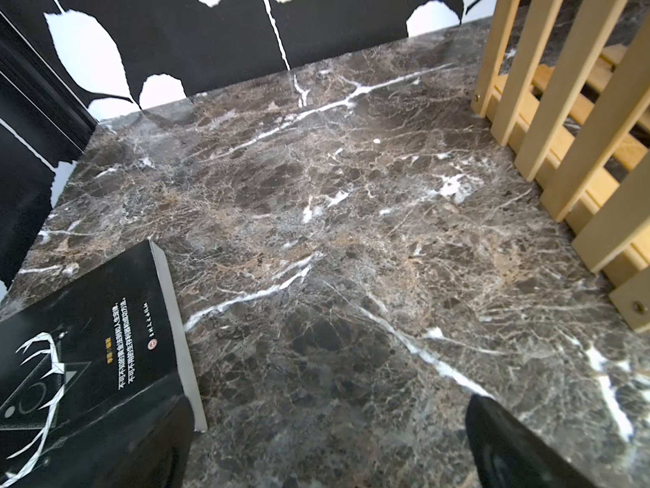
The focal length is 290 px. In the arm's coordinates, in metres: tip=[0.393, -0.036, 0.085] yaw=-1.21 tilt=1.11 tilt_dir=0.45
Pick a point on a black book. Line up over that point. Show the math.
Black book: pixel (59, 353)
Going straight down, the gripper lands at: (352, 432)
Offset right in the picture ~ -0.196 m
Offset up in the picture ~ 0.044 m
Picture right, in the arm's axes = (cos(yaw), sin(yaw)) = (cos(-1.21), sin(-1.21)) = (0.353, -0.936)
Picture up, in the arm's axes = (-sin(yaw), cos(yaw)) = (0.936, 0.353)
Move = offset right * picture right + offset up * picture up = -0.196 * (0.353, -0.936) + 0.044 * (0.936, 0.353) = (-0.028, 0.199) m
Target = tip + move = (0.393, -0.036) + (-0.028, 0.199) = (0.365, 0.163) m
Distance to move = sqrt((-0.028)**2 + 0.199**2) = 0.201 m
Already lined up (within 0.02 m)? 0.201 >= 0.02, so no
